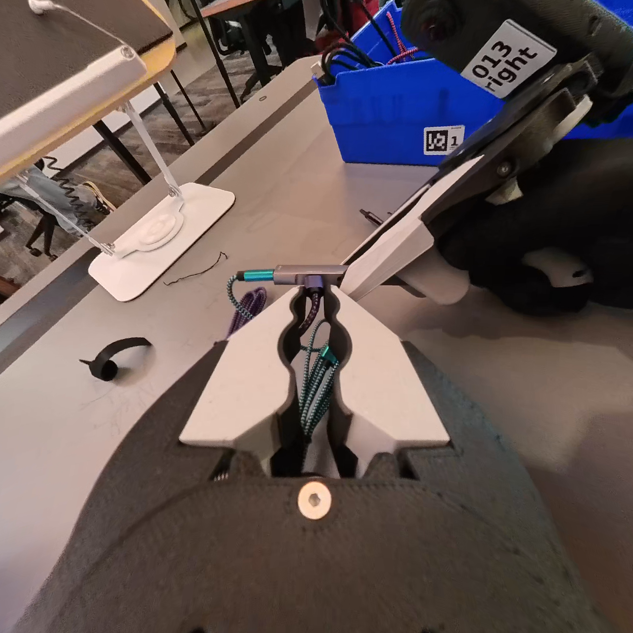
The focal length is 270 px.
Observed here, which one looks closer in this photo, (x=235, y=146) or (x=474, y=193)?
(x=474, y=193)

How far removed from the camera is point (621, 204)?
114mm

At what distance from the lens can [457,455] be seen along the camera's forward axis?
0.198 feet

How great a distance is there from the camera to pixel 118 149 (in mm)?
1546

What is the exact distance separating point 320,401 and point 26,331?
1.564 feet

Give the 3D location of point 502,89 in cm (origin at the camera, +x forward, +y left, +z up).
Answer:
(15.7, -11.0, 13.4)

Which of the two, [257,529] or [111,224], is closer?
[257,529]

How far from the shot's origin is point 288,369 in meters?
0.084

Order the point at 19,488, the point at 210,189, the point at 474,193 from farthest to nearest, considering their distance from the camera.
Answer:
1. the point at 210,189
2. the point at 19,488
3. the point at 474,193

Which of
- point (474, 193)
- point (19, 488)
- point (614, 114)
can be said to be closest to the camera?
point (474, 193)

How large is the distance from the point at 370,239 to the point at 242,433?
0.144 meters

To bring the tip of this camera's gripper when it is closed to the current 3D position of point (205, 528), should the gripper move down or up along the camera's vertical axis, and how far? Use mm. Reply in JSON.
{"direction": "down", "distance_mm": 52}

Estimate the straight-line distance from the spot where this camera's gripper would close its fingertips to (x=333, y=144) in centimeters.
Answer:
36.2

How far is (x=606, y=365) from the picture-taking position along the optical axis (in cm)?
16.7

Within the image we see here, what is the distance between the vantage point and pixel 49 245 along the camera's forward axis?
2055 mm

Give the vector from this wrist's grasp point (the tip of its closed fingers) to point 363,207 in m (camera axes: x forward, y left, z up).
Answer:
(0.162, -0.056, 0.113)

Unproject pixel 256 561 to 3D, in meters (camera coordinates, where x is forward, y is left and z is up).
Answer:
(0.042, 0.010, -0.039)

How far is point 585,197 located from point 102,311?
1.559ft

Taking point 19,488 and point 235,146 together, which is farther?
point 235,146

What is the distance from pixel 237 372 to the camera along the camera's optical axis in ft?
0.268

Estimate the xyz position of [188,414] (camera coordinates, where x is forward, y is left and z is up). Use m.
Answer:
(0.069, 0.033, -0.026)

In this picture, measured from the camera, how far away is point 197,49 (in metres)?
3.870

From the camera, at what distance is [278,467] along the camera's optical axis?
0.189 m

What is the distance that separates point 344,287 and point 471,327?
0.120 meters

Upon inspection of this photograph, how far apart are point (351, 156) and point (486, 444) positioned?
386 millimetres

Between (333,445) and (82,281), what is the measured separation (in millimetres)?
467

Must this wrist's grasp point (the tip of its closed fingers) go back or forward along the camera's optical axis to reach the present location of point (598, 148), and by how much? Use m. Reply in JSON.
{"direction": "back", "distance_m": 0.030}
